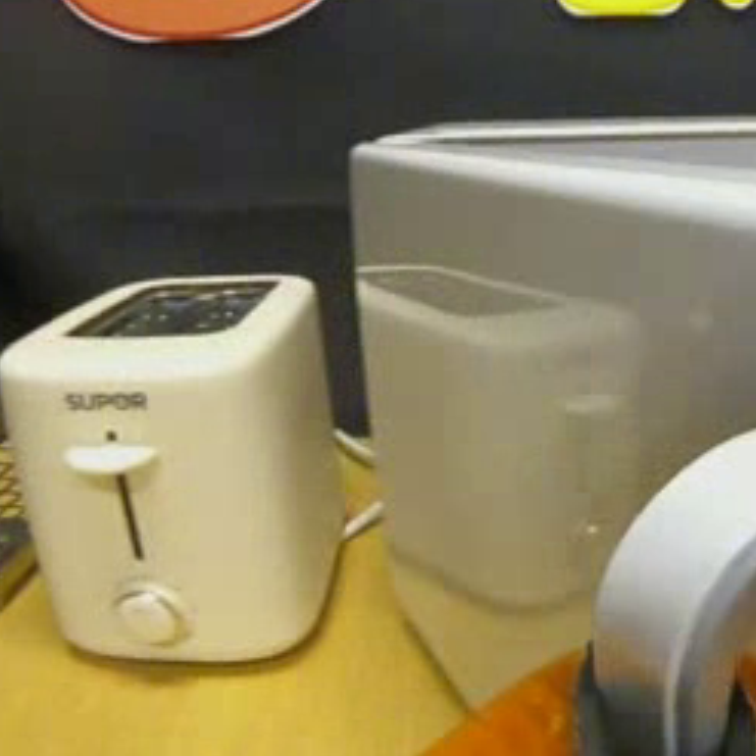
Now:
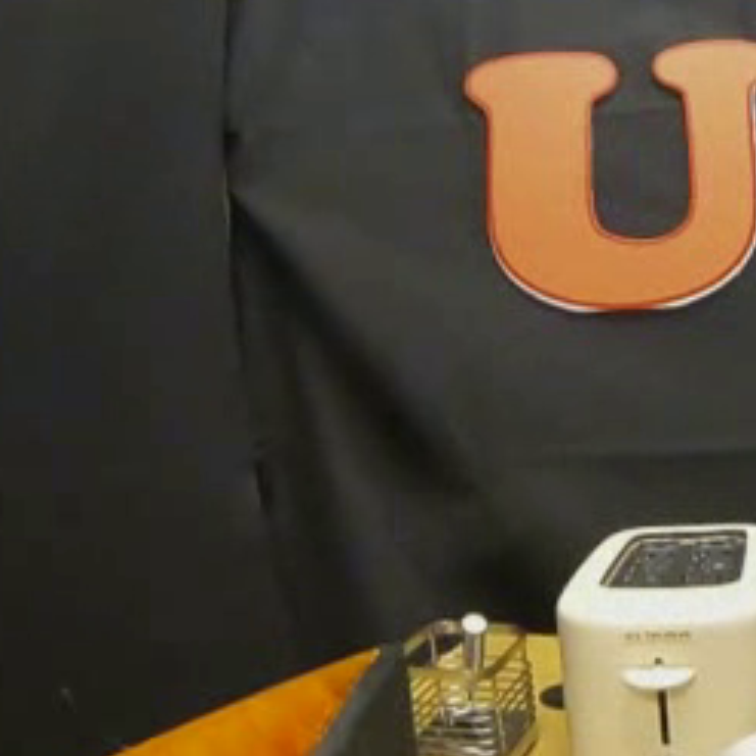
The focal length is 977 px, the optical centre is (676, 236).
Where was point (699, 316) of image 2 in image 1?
[275, 48]
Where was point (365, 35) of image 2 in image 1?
out of view
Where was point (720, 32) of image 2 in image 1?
out of view
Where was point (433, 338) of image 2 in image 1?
out of view
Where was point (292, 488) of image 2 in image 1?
out of view
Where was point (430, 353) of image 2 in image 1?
out of view
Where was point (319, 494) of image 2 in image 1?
out of view
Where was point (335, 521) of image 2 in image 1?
out of view
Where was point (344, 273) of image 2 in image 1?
out of view
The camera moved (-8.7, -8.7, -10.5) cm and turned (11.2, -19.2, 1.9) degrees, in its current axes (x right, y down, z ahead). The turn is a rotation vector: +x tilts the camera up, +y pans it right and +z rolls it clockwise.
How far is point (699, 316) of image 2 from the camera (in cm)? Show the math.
Same point in image 1: (275, 48)
Lens distortion: too large to triangulate
Depth: about 91.4 cm
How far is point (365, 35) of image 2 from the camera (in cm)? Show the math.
Same point in image 1: out of view, so can't triangulate
Depth: about 95.4 cm
